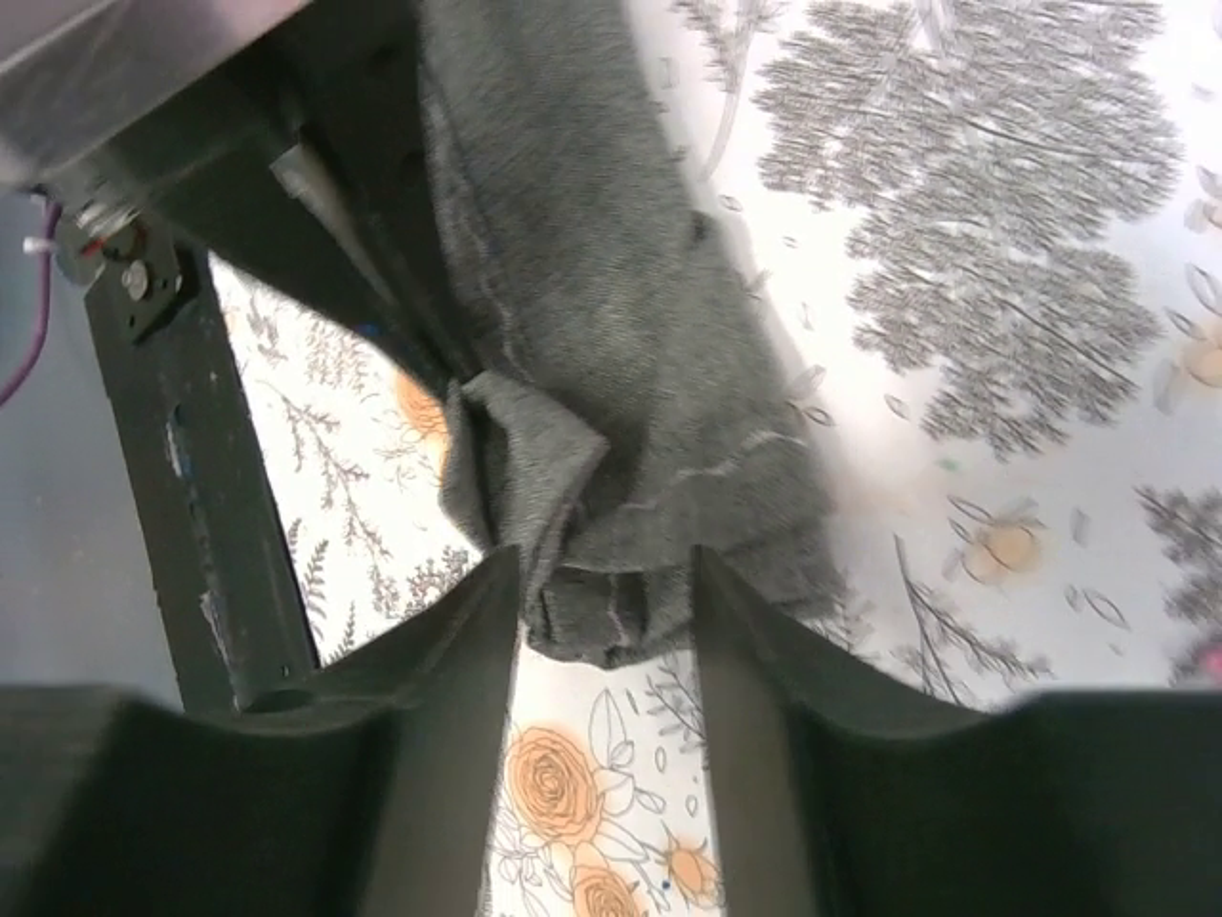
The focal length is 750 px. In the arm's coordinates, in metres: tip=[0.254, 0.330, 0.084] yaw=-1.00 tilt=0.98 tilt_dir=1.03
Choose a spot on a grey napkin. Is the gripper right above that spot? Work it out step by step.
Grey napkin: pixel (625, 434)
Going straight down, the gripper lands at: (711, 539)
Gap right in the picture ≈ -0.028 m
Gap up in the picture ≈ 0.026 m
Picture right, in the arm's axes = (cos(yaw), sin(yaw)) = (cos(-1.00), sin(-1.00)) = (0.540, -0.841)
Picture up, in the arm's axes = (-sin(yaw), cos(yaw)) = (0.841, 0.540)
Move = gap right × picture right + gap up × picture up = -0.028 × (0.540, -0.841) + 0.026 × (0.841, 0.540) = (0.007, 0.038) m
New position = tip + move = (0.254, 0.330) + (0.007, 0.038) = (0.261, 0.368) m
Length of the move = √(0.007² + 0.038²) = 0.039 m
Lined up (within 0.02 m)? 0.039 ≥ 0.02, so no
